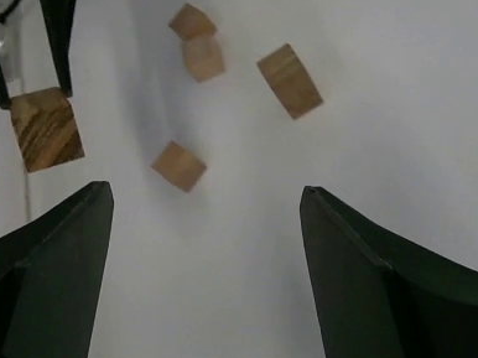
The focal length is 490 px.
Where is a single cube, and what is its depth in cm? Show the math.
Pixel: (178, 166)
Opposite edges: (162, 152), (197, 180)
Span in the image = sqrt((197 - 162)^2 + (180 - 152)^2) = 45 px
Real span ≈ 3.9 cm
Depth = focal length * real span / span in the image = 490 * 3.9 / 45 = 42.5 cm
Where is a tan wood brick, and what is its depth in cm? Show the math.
Pixel: (47, 129)
Opposite edges: (17, 136), (75, 119)
Span in the image = sqrt((75 - 17)^2 + (136 - 119)^2) = 60 px
Real span ≈ 2.9 cm
Depth = focal length * real span / span in the image = 490 * 2.9 / 60 = 23.7 cm
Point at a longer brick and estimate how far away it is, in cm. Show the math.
Pixel: (290, 82)
Opposite edges: (274, 92), (306, 71)
Span in the image = sqrt((306 - 274)^2 + (92 - 71)^2) = 38 px
Real span ≈ 2.9 cm
Depth = focal length * real span / span in the image = 490 * 2.9 / 38 = 37.4 cm
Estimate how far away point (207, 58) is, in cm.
44.5
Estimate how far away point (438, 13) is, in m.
0.40
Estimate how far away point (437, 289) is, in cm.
7.4
